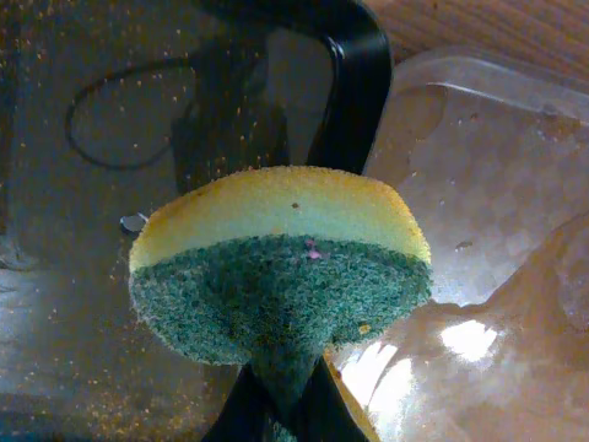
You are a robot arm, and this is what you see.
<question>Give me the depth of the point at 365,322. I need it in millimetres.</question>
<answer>That's 84mm.</answer>
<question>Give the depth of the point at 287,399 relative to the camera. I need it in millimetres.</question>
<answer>Its depth is about 81mm.</answer>
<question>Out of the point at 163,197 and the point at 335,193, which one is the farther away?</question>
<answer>The point at 163,197 is further.</answer>
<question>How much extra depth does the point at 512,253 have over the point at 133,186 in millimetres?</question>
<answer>About 42mm further away.</answer>
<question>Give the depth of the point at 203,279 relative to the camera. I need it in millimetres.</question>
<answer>Looks like 68mm.</answer>
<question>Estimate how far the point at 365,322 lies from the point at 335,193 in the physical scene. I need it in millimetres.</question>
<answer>I'd say 32mm.</answer>
